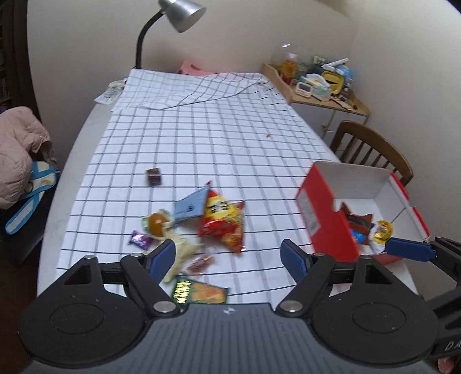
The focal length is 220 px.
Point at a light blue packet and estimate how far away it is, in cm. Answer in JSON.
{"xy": [190, 206], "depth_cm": 36.3}
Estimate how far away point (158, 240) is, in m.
0.35
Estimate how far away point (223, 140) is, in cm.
58.5
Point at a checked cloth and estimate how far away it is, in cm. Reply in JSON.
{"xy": [201, 138], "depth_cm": 57.6}
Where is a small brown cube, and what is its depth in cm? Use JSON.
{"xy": [154, 176], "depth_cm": 41.7}
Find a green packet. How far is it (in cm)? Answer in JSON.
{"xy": [199, 291], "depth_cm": 29.2}
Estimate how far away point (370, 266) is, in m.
0.08
